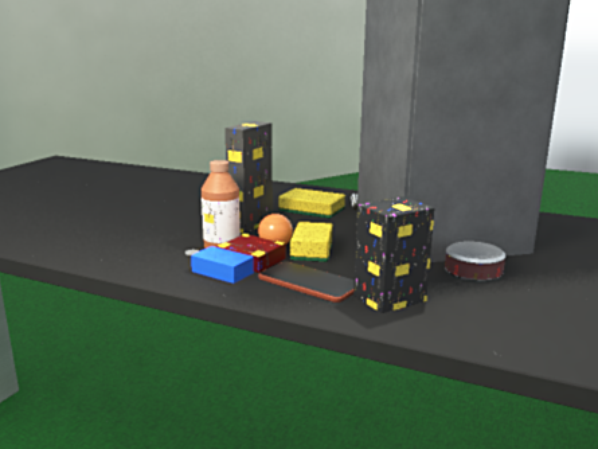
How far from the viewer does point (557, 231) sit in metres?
1.156

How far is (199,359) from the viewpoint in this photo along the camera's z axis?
2268 millimetres

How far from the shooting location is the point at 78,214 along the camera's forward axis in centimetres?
124.0

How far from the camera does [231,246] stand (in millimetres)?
989

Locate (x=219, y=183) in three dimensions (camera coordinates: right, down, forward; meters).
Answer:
(-0.129, -0.066, 1.020)

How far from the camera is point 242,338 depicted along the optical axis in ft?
7.969

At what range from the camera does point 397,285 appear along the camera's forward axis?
83.0 centimetres

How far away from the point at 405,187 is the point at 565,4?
0.336 metres

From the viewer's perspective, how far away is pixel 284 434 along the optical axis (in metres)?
1.859

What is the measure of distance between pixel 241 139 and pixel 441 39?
36.4 centimetres

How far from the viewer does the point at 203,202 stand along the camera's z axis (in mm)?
1035

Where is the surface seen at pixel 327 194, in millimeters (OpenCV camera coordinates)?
(56, -60, 1278)

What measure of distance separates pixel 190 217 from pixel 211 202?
8.59 inches

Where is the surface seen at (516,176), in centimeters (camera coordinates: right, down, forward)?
(33.5, -7.3, 99.8)

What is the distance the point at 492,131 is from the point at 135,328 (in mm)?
1881

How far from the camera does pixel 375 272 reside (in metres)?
0.829

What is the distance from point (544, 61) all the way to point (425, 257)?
0.355m

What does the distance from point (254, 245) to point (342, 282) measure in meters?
0.168
